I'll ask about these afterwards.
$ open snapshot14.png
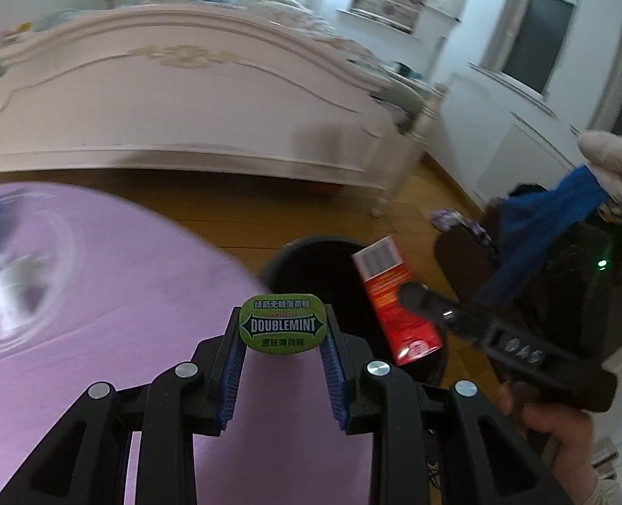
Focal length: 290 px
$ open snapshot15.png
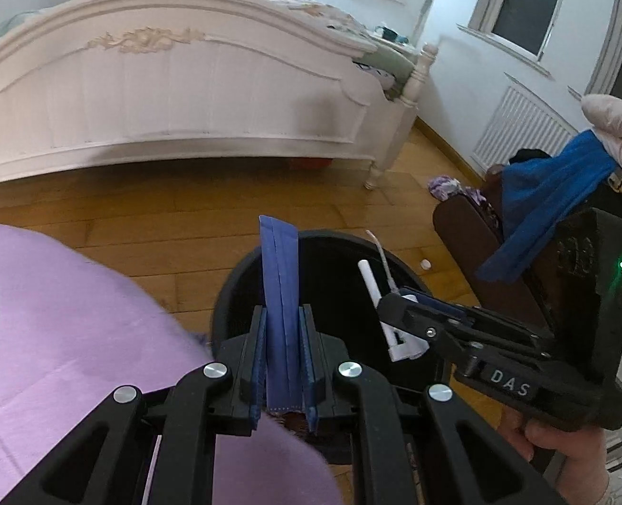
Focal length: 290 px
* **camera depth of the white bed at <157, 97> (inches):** 27
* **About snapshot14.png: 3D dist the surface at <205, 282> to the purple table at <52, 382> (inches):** 5
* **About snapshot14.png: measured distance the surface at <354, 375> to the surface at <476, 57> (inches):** 102
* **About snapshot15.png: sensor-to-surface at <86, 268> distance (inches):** 6
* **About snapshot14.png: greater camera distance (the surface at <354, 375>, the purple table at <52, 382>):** purple table at <52, 382>
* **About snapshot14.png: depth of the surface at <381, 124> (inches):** 41
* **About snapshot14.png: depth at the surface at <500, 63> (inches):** 63
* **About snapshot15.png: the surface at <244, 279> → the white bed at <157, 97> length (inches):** 28
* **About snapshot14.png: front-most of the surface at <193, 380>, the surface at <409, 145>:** surface at <193, 380>
